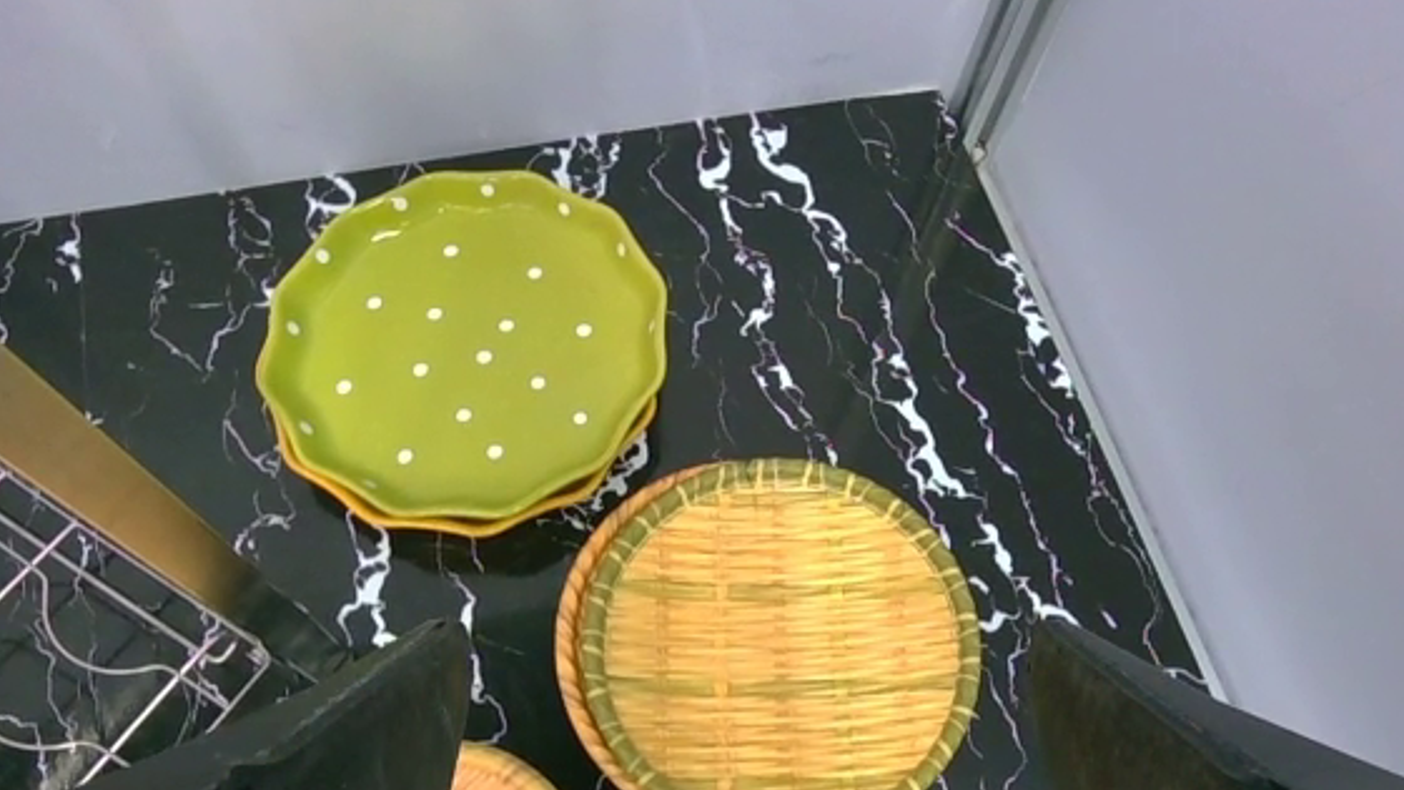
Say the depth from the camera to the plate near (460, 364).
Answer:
48.4 cm
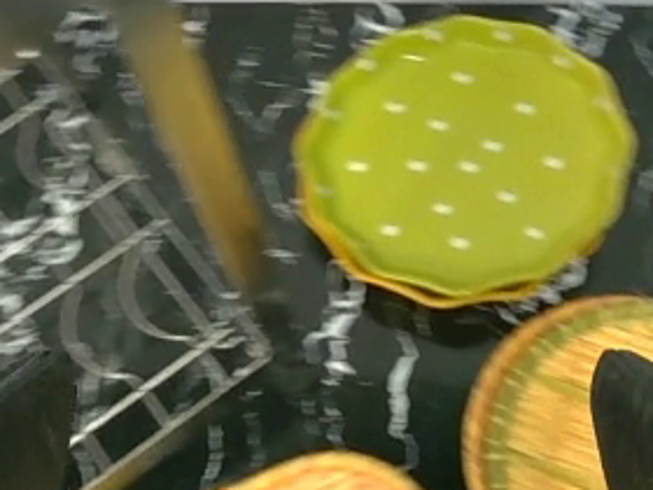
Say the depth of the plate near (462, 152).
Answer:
56.5 cm
